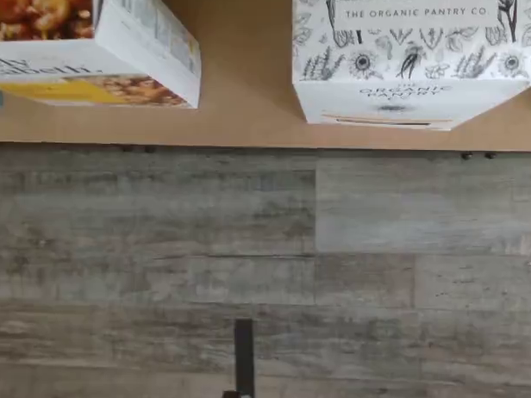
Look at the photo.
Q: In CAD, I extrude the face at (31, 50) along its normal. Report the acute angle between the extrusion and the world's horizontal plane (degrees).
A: 4
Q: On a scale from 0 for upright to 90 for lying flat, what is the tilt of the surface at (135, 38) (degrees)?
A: 0
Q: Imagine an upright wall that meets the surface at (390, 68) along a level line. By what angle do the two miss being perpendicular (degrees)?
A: 13
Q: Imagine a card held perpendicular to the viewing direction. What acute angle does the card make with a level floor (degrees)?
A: 7
